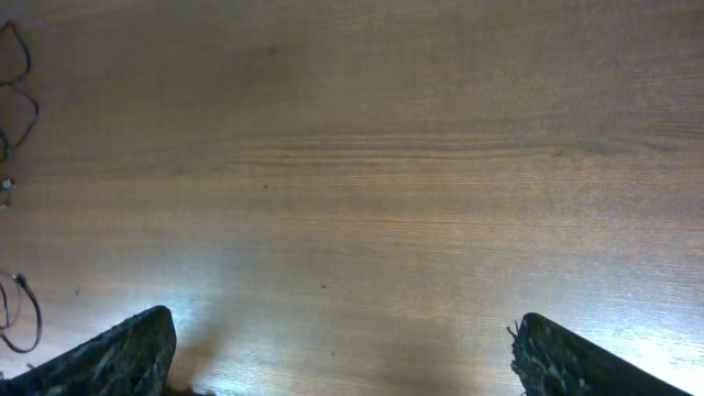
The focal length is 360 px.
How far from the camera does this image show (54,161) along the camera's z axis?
0.60 m

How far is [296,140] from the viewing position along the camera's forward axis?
1.513ft

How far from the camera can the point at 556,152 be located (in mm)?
368

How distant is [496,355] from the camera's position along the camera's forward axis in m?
0.38

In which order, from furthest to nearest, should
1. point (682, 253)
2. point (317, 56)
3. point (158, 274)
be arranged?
point (158, 274), point (317, 56), point (682, 253)

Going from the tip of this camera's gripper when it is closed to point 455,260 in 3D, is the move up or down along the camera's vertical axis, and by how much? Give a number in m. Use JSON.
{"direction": "down", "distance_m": 0.035}

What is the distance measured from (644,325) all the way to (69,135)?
2.704 feet

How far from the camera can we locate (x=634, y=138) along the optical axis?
34.7 centimetres

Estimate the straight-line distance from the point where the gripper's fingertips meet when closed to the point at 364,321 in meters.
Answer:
0.35

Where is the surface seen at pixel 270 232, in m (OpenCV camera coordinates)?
(-0.103, 0.047, 0.468)

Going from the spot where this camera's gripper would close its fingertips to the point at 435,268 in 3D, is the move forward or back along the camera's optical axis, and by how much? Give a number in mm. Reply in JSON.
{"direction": "forward", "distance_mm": 307}

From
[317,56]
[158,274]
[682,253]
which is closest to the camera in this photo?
[682,253]

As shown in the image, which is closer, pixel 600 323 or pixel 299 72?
pixel 600 323

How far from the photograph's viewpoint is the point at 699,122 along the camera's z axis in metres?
0.33

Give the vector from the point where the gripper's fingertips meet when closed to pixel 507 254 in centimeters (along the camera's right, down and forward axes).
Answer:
(16.9, 2.7, 28.4)

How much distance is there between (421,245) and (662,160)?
0.25m

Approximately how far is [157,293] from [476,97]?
509 millimetres

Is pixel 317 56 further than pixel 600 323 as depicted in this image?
Yes

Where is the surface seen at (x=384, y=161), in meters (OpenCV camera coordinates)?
(0.042, -0.042, 0.424)

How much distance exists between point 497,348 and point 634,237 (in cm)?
17.4

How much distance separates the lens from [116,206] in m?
0.55

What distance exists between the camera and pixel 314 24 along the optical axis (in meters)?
0.46

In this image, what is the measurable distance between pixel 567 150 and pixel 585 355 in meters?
0.35

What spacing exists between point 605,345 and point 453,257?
0.17 m

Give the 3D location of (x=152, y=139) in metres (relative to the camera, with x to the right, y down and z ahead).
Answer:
(-0.297, -0.087, 0.537)

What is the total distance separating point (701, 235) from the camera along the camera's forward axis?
0.33 m

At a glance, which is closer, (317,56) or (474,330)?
(474,330)
